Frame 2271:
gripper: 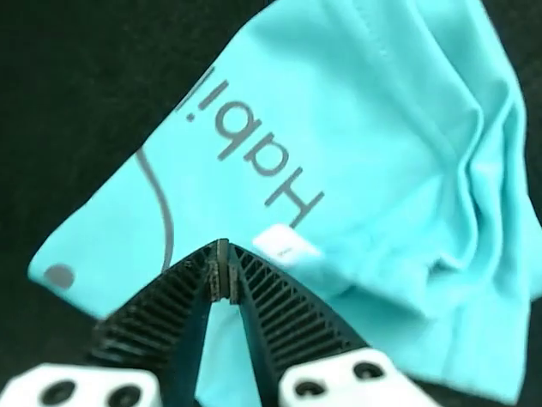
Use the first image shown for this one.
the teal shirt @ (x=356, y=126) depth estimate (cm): 18
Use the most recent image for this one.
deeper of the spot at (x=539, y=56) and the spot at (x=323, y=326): spot at (x=539, y=56)
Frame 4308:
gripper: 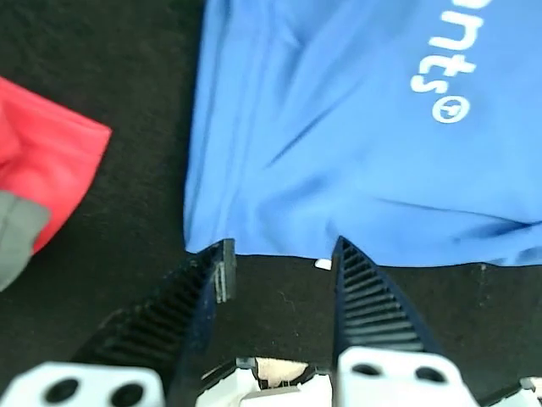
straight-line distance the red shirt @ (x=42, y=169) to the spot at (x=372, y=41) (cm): 17
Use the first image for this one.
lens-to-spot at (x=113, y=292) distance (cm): 19
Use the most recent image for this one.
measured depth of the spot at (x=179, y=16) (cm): 17
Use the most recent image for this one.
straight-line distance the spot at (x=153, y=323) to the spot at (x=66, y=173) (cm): 13
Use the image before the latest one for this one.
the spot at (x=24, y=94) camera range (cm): 20
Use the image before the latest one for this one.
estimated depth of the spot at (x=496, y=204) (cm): 16
